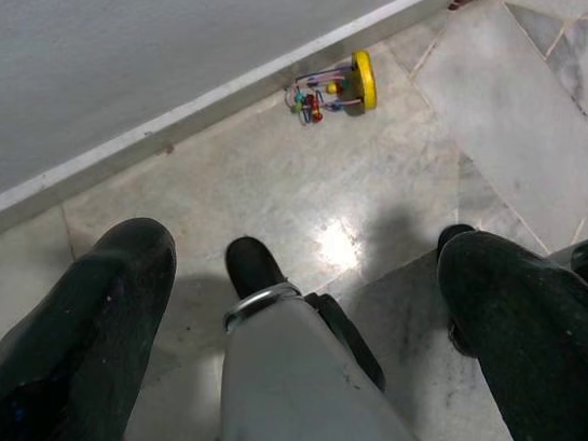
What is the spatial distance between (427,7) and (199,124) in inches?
15.11

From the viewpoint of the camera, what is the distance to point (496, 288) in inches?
3.26

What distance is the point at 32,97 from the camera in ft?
1.231

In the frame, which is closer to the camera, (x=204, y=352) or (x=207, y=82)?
(x=207, y=82)

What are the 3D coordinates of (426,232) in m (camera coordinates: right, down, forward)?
(0.203, 0.017, 0.684)

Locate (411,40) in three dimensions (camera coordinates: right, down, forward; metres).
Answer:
(0.187, -0.288, 0.699)

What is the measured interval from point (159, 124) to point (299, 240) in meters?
0.259

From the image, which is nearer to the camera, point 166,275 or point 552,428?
point 552,428

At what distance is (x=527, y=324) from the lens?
0.074 m

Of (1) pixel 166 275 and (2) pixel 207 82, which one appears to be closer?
(1) pixel 166 275

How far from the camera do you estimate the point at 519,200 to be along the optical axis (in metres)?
0.706

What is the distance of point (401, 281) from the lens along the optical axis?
2.213ft

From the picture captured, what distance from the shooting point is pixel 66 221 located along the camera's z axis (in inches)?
24.45

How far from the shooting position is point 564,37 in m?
0.734

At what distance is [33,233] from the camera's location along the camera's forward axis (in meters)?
0.615

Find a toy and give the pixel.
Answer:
(337,84)

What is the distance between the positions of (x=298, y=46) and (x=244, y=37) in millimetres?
127

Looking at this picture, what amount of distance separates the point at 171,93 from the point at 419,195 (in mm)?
396
